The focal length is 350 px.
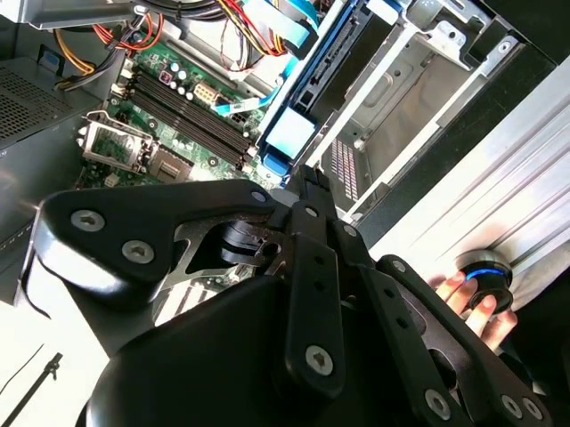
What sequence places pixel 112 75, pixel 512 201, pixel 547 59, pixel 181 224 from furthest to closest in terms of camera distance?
pixel 512 201, pixel 112 75, pixel 547 59, pixel 181 224

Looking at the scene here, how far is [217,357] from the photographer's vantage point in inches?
2.54

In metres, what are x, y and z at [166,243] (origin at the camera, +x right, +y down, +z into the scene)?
(-0.026, 0.007, 0.079)

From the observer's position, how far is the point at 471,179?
15.10 inches

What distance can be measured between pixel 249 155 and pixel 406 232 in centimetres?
21.4

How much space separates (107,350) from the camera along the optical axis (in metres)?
0.065

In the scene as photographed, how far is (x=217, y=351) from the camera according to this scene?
6.5cm

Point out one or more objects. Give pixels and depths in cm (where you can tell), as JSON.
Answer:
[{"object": "green motherboard", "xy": [178, 116], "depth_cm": 36.3}, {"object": "blue ring", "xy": [486, 283]}, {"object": "disk", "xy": [294, 134], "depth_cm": 21.7}]

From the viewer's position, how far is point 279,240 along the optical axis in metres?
0.113

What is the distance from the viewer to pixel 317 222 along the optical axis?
0.122 m

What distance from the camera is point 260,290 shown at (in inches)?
3.33

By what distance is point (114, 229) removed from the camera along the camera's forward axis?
0.075 m

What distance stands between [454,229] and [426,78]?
7.67 inches

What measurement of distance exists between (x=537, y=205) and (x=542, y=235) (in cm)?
4.3

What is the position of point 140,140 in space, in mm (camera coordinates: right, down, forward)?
(-156, -77, 380)

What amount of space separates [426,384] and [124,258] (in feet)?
0.215

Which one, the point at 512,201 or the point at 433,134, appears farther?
the point at 512,201

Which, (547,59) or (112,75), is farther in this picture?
(112,75)
